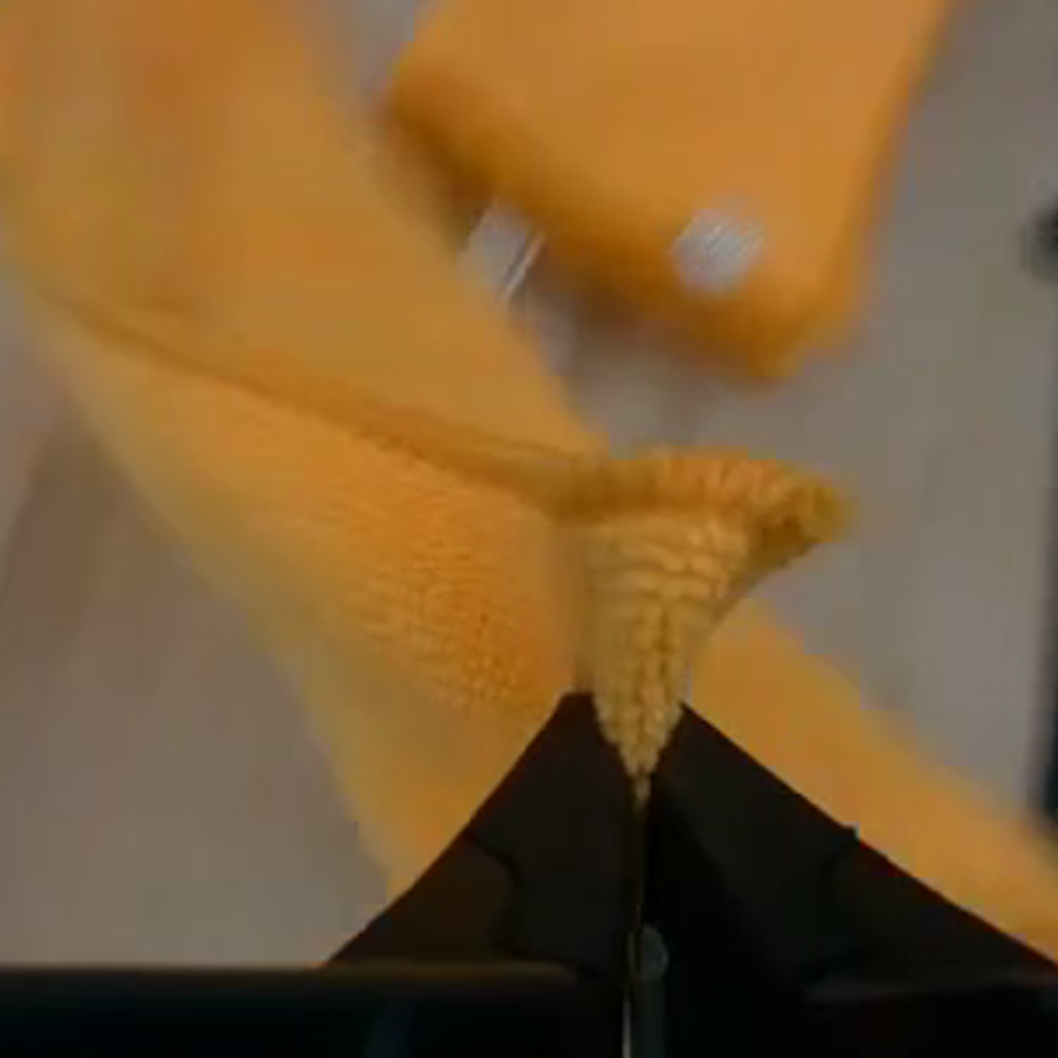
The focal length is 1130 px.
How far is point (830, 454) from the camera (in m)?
0.384
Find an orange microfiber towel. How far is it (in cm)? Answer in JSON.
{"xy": [652, 74], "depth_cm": 34.8}
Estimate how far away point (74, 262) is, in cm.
28.6
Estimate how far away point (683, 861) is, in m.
0.080
